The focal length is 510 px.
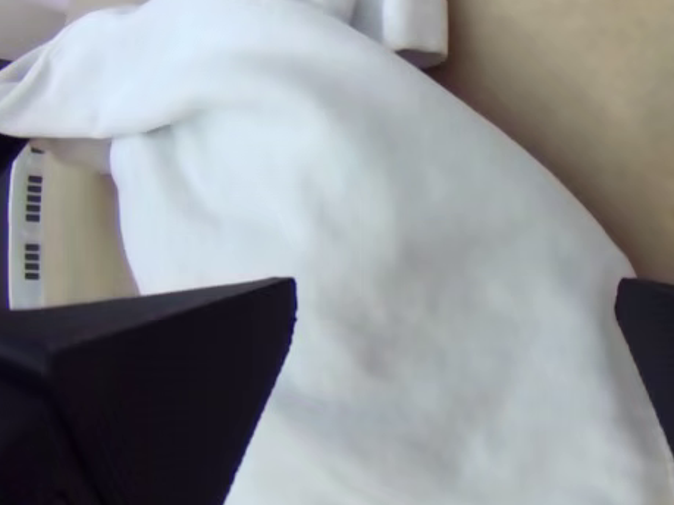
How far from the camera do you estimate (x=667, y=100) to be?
0.120 meters

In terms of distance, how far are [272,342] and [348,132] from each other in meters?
0.063

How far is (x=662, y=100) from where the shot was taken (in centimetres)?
12.1

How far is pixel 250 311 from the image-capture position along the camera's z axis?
0.298ft

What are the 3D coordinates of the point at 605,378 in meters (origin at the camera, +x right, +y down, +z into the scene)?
(0.065, 0.034, 0.111)

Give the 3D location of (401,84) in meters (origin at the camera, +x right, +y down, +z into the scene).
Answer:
(0.017, -0.045, 0.130)

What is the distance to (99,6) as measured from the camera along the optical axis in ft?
1.633

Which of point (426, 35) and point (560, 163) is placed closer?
point (560, 163)

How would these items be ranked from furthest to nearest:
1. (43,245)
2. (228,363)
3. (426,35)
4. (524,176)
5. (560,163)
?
1. (43,245)
2. (426,35)
3. (560,163)
4. (524,176)
5. (228,363)

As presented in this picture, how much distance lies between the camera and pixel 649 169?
12.6 cm

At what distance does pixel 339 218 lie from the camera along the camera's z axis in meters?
0.137

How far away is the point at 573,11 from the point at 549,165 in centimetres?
5.3

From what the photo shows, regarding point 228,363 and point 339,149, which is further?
point 339,149

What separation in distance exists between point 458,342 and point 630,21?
11.3 centimetres

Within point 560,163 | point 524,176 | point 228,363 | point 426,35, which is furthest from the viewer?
point 426,35

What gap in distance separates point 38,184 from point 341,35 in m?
1.099

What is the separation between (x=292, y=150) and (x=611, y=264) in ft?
0.308

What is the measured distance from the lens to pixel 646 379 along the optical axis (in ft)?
0.280

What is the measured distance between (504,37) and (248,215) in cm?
10.6

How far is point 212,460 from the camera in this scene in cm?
8.0

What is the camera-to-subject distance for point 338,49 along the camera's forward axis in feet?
0.461

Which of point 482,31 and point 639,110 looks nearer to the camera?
point 639,110

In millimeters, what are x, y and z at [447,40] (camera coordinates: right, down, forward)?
(39, -79, 172)
